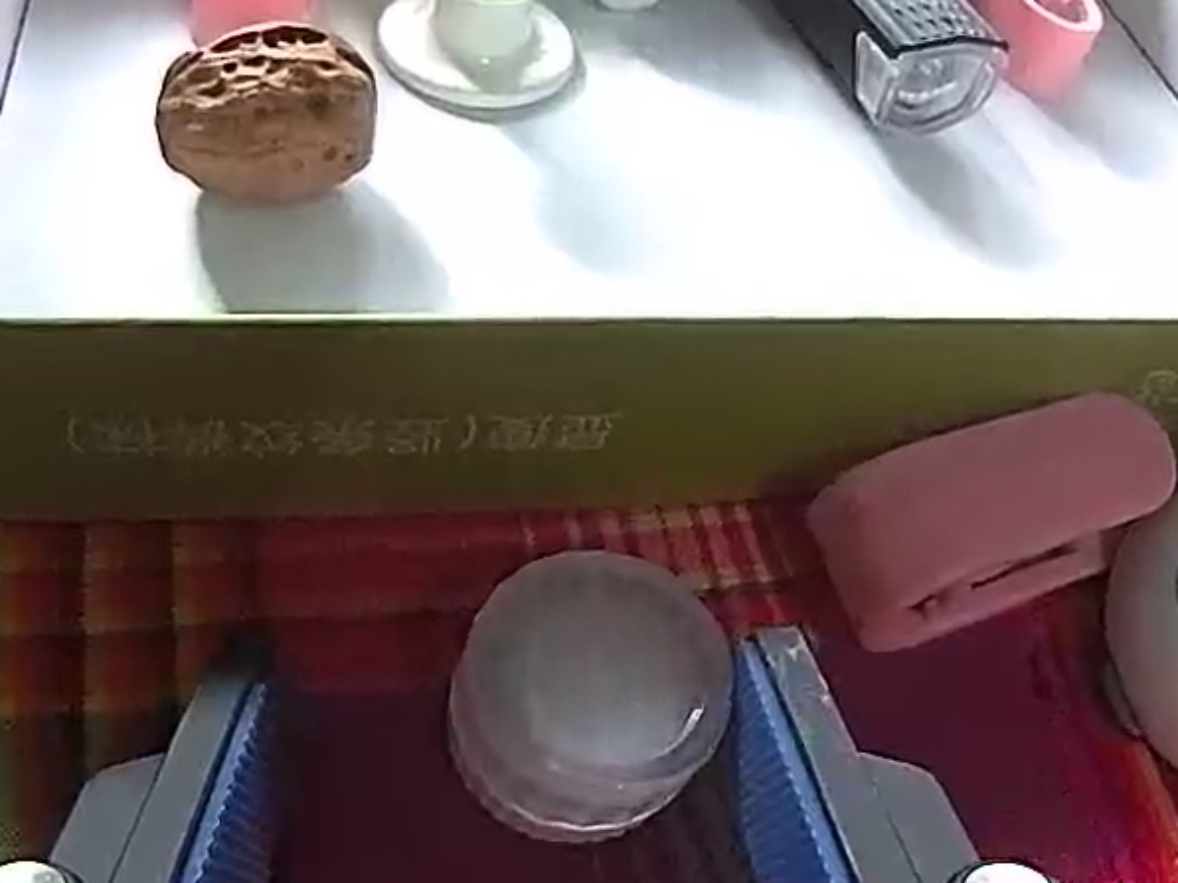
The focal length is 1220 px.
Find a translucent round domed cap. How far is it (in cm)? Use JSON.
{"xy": [591, 720], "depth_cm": 11.4}
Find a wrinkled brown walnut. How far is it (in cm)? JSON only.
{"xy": [271, 117], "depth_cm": 15.2}
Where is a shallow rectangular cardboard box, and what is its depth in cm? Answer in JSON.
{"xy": [607, 413], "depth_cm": 13.1}
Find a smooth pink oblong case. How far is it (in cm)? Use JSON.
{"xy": [993, 522], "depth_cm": 13.1}
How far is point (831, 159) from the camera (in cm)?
19.9
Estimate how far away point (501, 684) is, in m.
0.116
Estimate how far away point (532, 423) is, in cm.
12.9
